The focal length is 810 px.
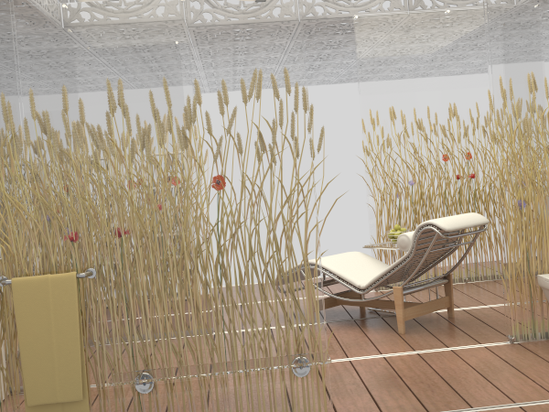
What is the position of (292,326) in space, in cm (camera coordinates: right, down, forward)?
(9, 57, 384)

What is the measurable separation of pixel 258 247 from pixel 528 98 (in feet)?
7.59

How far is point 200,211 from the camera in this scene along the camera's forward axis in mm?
3790

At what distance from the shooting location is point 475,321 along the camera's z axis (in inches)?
234

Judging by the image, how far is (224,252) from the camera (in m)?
3.80

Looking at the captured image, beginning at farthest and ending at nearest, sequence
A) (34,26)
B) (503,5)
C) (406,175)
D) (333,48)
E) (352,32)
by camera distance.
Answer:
(333,48), (352,32), (406,175), (503,5), (34,26)

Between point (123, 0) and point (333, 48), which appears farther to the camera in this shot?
point (333, 48)

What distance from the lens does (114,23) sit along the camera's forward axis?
12.2 ft

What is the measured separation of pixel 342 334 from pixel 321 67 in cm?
791

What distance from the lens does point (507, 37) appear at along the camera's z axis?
5088 millimetres

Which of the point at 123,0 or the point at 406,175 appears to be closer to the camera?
the point at 123,0

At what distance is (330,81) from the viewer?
51.1ft

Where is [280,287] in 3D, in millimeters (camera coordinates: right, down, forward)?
(29, 385, 3825)

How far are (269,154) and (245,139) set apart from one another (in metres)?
0.13

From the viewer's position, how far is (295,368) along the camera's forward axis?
3833 millimetres

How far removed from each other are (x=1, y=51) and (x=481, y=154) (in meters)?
5.08

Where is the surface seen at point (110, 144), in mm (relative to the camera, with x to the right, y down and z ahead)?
(-751, -283, 3753)

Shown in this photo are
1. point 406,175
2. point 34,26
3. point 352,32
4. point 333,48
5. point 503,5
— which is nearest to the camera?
point 34,26

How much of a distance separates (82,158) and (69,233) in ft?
1.14

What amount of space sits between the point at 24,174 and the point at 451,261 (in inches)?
193

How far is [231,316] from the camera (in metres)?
3.82

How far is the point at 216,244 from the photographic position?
12.5 feet

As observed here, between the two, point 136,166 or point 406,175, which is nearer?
point 136,166
